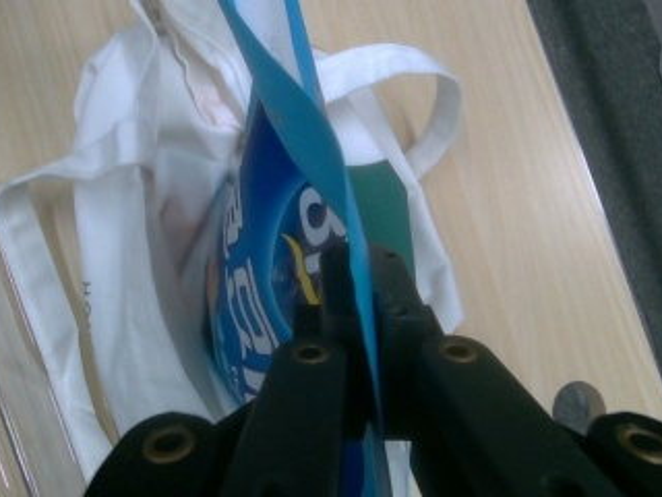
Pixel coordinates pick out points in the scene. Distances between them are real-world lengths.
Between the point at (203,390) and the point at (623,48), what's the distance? 1.303 m
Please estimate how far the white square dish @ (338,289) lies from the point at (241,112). No white square dish in view
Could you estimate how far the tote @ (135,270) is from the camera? 0.220 m
